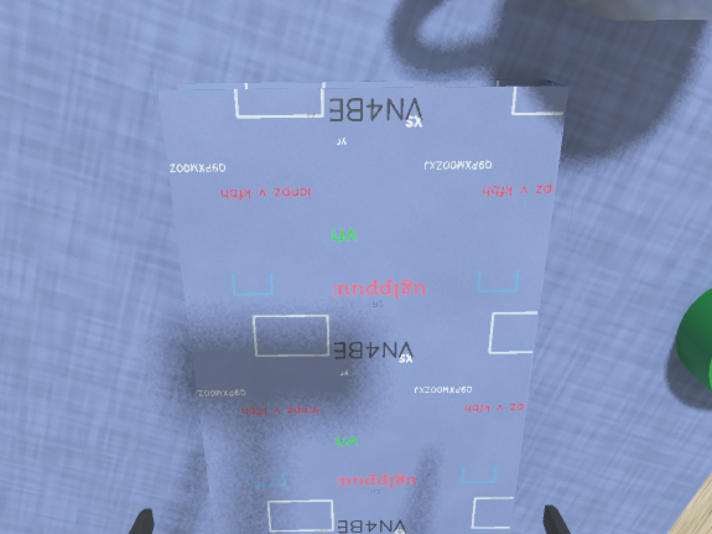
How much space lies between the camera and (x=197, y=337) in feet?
0.692

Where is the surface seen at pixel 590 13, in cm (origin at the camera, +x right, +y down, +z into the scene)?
(7.4, -8.1, 18.9)

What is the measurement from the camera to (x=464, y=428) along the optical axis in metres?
0.229

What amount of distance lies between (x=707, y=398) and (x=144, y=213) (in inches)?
9.60

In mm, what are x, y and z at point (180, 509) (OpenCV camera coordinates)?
(-82, 112, 271)

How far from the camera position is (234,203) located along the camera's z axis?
0.193 meters

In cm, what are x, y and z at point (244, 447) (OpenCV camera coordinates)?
(-4.4, 7.1, 23.0)

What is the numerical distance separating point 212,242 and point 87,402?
10.5 cm

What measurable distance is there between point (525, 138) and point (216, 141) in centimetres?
9.7

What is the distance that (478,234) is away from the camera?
7.83 inches

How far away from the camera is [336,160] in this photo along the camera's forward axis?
18.8cm

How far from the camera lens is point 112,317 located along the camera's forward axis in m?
0.232

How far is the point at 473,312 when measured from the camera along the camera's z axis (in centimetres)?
21.0

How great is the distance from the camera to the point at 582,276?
0.757 ft

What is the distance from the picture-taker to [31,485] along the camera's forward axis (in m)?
0.263
